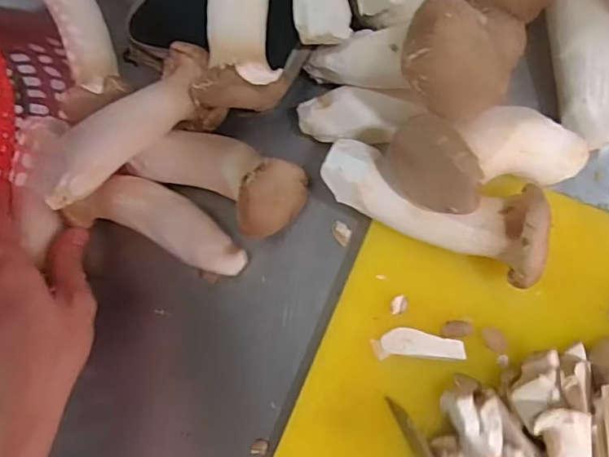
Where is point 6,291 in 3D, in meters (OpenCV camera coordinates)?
(-0.168, 0.036, 0.308)

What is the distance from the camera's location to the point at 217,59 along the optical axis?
12.81 inches

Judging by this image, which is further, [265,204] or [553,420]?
[265,204]

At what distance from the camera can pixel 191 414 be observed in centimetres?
47.4

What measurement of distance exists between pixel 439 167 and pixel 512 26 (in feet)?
0.325

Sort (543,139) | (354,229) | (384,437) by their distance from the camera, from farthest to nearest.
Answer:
(354,229), (384,437), (543,139)

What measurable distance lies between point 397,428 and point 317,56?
0.246 meters

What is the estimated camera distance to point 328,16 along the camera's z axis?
0.321 m

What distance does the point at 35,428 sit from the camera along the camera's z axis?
0.305m

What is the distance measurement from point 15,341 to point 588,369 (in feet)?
1.071

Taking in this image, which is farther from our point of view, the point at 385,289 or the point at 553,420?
the point at 385,289

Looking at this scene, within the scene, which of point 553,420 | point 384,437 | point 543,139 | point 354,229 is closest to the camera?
point 553,420

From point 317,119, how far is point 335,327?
0.138m

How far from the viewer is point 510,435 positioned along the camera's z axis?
0.943 ft

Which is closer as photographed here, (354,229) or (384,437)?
(384,437)

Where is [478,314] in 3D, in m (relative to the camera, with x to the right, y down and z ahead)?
(0.109, 0.054, 0.322)

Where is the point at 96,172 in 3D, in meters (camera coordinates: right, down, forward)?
(-0.125, -0.034, 0.326)

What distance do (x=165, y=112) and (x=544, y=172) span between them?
24.3 centimetres

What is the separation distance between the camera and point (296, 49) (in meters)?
0.359

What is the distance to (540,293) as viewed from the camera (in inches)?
12.50

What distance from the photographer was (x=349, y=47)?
0.324 meters

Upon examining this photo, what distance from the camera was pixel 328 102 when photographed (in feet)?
1.136

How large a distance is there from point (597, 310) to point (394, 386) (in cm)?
13.2
